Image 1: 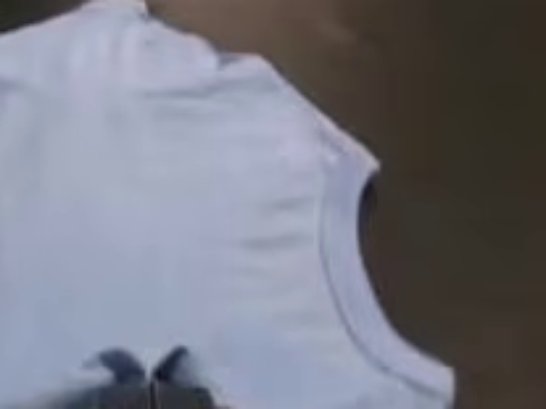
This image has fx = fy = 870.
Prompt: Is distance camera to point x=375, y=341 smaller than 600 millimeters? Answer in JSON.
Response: {"answer": true}

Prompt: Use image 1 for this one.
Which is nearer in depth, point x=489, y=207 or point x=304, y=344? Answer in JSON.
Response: {"answer": "point x=304, y=344"}

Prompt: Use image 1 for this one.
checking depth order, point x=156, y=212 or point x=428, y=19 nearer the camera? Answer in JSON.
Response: {"answer": "point x=156, y=212"}

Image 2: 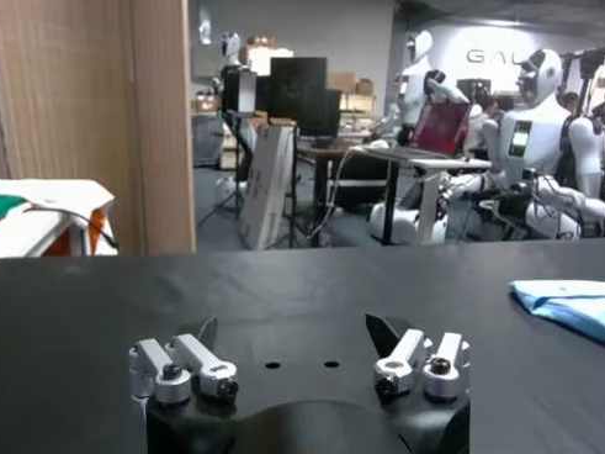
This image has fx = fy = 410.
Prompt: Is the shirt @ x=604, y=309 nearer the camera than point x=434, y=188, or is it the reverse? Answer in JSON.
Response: {"answer": "shirt @ x=604, y=309"}

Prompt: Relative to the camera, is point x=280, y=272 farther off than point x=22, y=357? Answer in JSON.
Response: {"answer": true}

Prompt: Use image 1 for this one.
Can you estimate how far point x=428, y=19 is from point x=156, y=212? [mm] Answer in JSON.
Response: {"answer_mm": 291}

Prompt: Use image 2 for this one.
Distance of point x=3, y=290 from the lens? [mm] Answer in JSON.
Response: {"answer_mm": 430}

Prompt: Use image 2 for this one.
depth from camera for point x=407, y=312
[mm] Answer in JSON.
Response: {"answer_mm": 445}

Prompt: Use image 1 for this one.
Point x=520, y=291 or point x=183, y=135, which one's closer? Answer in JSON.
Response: {"answer": "point x=520, y=291"}

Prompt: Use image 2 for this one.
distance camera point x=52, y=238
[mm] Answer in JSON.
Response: {"answer_mm": 724}

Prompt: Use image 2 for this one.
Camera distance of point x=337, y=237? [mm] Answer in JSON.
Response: {"answer_mm": 3286}

